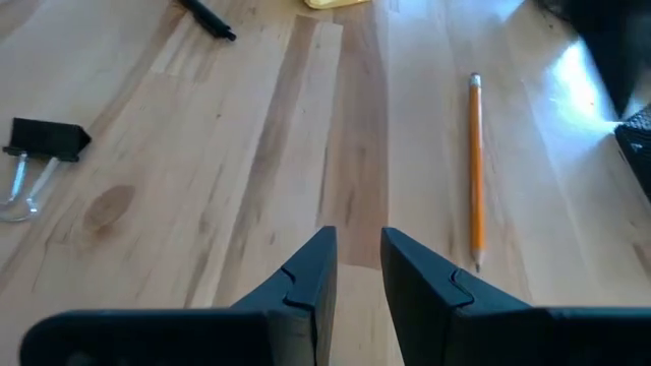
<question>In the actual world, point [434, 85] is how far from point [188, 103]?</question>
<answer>The distance from point [434, 85] to point [188, 103] is 19.8 centimeters.</answer>
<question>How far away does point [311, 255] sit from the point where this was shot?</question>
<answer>In camera coordinates, point [311, 255] has a depth of 8.1 centimeters.</answer>
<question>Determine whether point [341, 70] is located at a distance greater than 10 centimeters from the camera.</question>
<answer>yes</answer>
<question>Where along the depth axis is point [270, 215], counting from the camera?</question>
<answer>Point [270, 215] sits 18.8 centimeters from the camera.</answer>
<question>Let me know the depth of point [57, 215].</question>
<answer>From the viewpoint of this photo, point [57, 215] is 16.5 centimeters away.</answer>
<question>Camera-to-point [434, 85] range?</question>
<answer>From the viewpoint of this photo, point [434, 85] is 28.5 centimeters away.</answer>
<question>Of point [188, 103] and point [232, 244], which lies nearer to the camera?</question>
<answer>Looking at point [188, 103] and point [232, 244], what sits nearer the lens is point [232, 244].</answer>
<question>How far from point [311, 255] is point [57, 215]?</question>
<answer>Taking depth into account, point [57, 215] and point [311, 255] are 15.8 centimeters apart.</answer>
